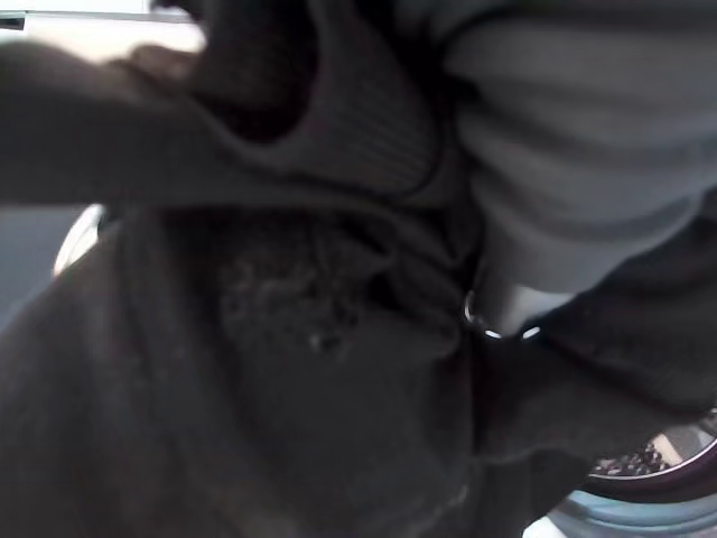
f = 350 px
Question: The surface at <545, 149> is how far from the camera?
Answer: 5.6 centimetres

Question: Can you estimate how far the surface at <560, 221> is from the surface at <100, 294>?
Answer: 8.3 centimetres

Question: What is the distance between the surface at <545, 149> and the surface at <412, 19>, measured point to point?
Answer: 2.9 centimetres

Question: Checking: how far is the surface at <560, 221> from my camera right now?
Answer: 6.4 centimetres

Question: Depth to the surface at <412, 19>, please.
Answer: 5.4 centimetres

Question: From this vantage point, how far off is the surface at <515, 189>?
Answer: 6.4 centimetres

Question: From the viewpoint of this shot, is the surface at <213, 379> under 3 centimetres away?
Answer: No

